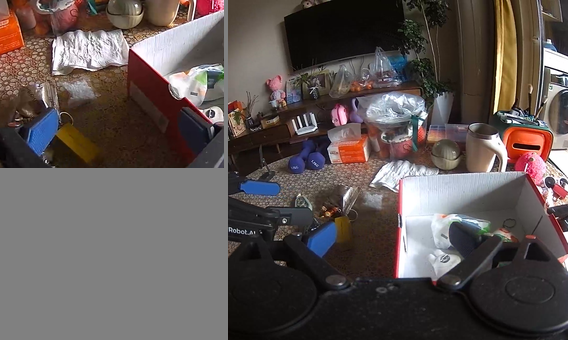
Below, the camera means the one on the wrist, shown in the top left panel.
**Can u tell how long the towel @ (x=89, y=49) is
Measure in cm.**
It's 17.0 centimetres long.

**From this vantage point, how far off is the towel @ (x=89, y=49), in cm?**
I'd say 52.9 centimetres.

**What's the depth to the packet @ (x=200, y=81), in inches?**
15.3 inches, roughly.

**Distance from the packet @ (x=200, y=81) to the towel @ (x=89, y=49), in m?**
The distance is about 0.255 metres.

